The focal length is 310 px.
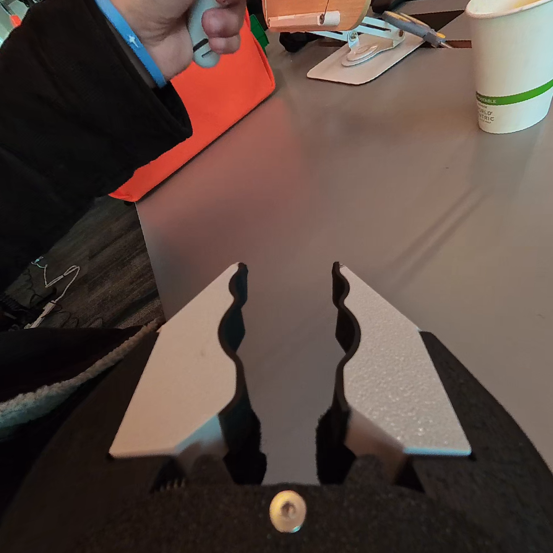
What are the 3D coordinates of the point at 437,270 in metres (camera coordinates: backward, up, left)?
(-0.258, 0.004, -0.139)

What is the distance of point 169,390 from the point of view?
7.5cm

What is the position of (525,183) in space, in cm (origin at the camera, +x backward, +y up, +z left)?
(-27.4, 8.3, -22.7)

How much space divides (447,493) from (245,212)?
0.437 meters

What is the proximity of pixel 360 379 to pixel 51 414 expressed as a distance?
0.372 metres

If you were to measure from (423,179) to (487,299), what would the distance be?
0.168 m

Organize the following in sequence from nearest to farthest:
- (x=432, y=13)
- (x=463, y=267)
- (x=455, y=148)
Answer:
(x=463, y=267) < (x=455, y=148) < (x=432, y=13)

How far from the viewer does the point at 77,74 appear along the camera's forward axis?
0.803 feet

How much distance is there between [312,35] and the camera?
84.3 centimetres

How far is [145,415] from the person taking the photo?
0.225 ft

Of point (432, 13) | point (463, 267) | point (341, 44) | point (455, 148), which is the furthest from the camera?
point (341, 44)

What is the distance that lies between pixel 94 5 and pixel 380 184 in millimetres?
290

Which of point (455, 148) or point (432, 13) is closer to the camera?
point (455, 148)

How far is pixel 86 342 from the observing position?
0.370 m

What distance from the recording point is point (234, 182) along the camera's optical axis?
54.1 cm

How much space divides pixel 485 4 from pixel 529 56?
76 mm

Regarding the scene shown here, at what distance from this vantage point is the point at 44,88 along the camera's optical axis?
24.7 cm

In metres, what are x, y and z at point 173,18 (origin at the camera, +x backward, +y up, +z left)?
(-0.249, 0.189, 0.075)

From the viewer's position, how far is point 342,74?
0.616m

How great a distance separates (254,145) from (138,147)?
0.343 meters

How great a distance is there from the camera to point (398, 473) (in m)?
0.061
